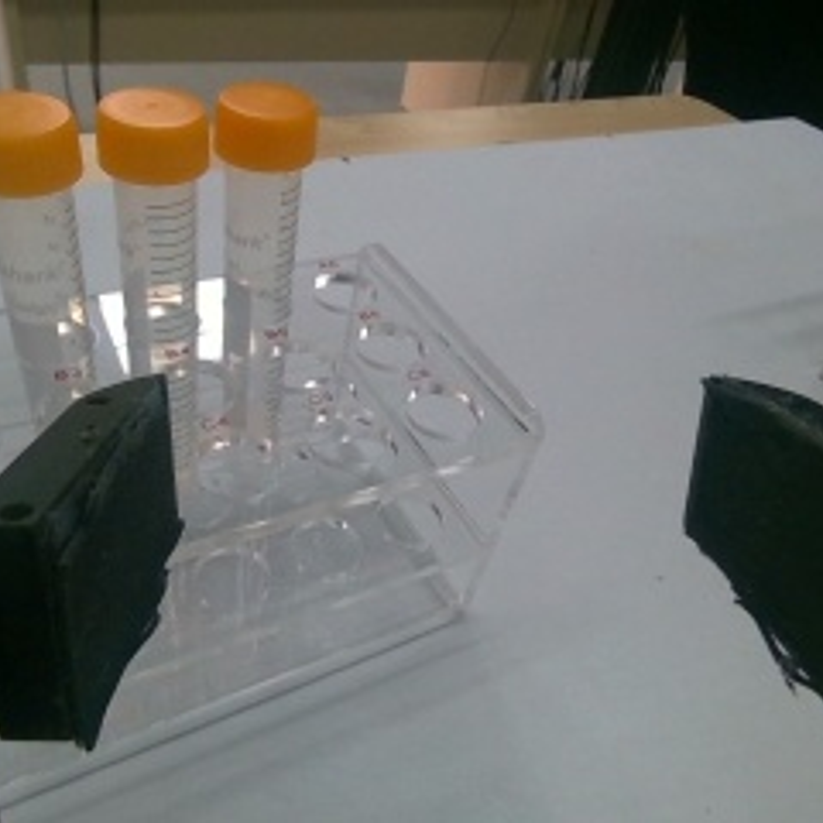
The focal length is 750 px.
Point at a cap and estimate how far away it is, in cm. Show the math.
Pixel: (152, 128)
Endpoints: (97, 137), (207, 137)
Size in pixels = 207 - 97 = 110 px
Actual size ≈ 2.0 cm
Depth = focal length · actual size / size in pixels = 750 · 2.0 / 110 = 13.6 cm
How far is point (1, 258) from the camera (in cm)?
14.3
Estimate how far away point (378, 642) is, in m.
0.199
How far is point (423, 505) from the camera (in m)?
0.190
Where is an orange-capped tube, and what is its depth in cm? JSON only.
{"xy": [12, 128], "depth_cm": 12.6}
